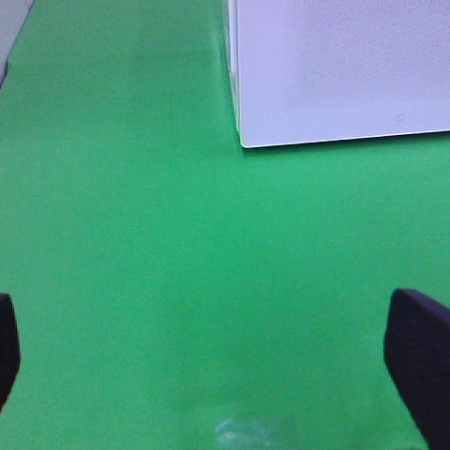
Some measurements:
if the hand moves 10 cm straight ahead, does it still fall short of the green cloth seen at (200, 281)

yes

